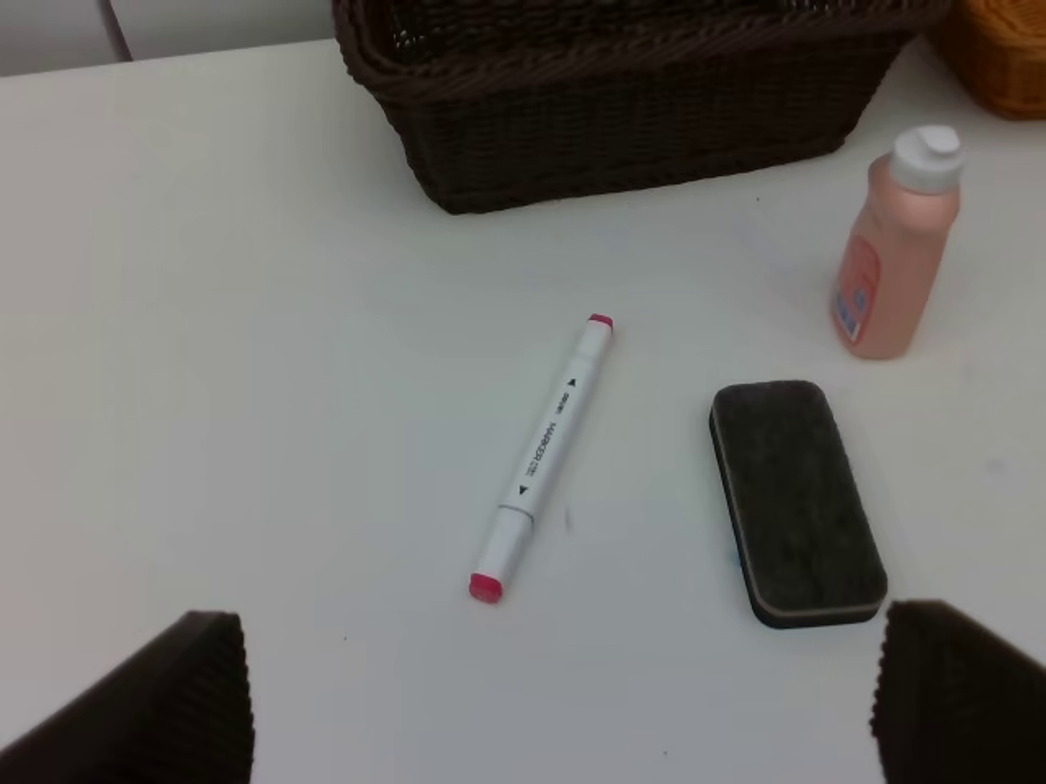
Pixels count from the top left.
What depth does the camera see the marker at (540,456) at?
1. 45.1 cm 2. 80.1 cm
1.
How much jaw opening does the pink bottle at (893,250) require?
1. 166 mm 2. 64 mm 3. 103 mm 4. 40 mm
4.
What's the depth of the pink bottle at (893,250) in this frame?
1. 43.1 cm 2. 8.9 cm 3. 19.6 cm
1.
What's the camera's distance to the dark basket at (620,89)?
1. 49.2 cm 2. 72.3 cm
1.
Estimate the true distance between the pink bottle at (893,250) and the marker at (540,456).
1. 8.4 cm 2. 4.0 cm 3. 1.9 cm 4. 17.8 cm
4.
